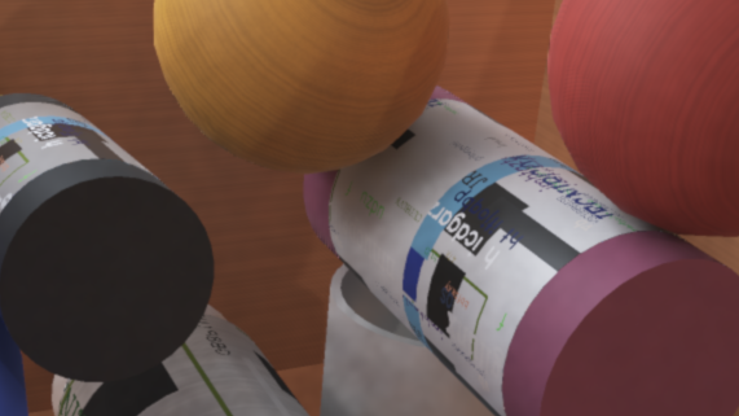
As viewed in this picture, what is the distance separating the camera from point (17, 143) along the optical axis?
11.31 inches

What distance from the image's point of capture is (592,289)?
251mm

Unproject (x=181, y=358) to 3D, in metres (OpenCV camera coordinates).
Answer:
(-0.053, 0.043, 0.348)

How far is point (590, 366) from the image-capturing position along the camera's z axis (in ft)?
0.83

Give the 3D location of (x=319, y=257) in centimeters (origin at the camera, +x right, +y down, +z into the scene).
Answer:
(-1.9, 1.9, 46.5)

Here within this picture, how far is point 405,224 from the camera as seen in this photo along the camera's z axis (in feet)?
1.00

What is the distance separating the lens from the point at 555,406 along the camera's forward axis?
0.25 metres

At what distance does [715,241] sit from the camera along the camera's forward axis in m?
0.40

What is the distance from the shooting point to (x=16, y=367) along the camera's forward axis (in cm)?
27.5

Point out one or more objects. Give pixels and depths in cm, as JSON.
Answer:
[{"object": "bottle", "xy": [71, 237], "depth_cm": 25.5}]

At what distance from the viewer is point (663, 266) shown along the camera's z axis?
25.2cm
